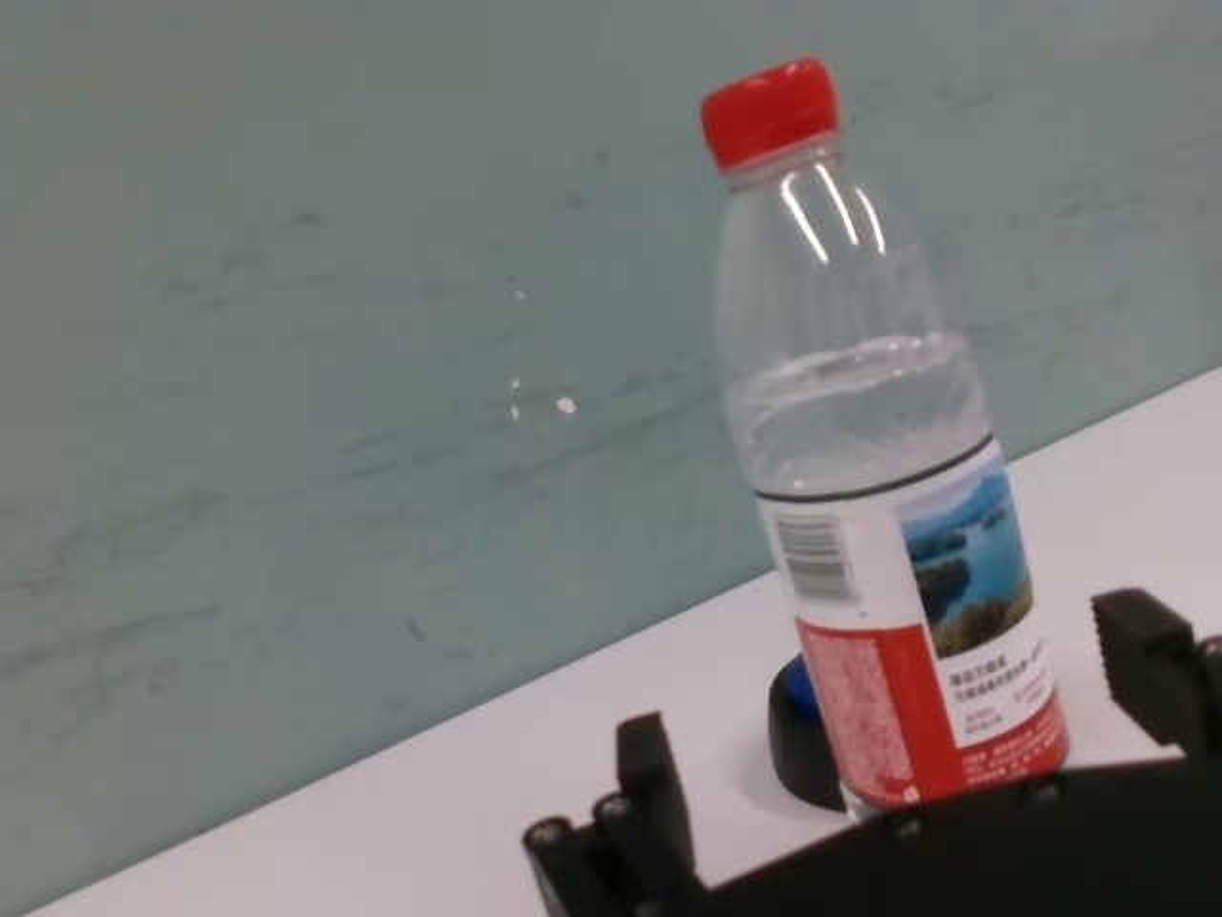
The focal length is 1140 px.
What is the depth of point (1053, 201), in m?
0.68
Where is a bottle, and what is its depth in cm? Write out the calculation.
Location: (854, 396)
Edge pixels: (744, 467), (984, 397)
Apparent size = sqrt((984 - 744)^2 + (467 - 397)^2) = 250 px
Physical size: about 6.2 cm
Distance from the camera = focal length * physical size / apparent size = 1140 * 6.2 / 250 = 28.3 cm
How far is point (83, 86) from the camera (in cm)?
46.9
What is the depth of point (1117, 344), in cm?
71.0
